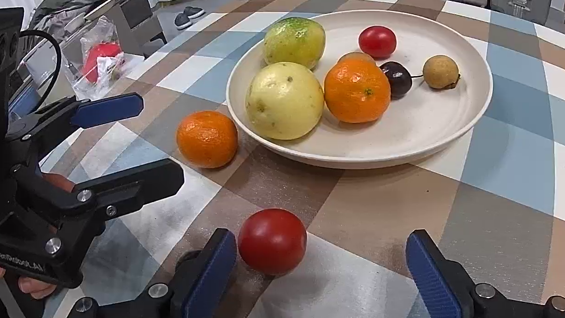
Operator: Width of the red tomato please. (Unit: cm)
Robot: 3.1
Operator: What's the range from the camera to the red tomato? (Unit: cm)
Robot: 11.6
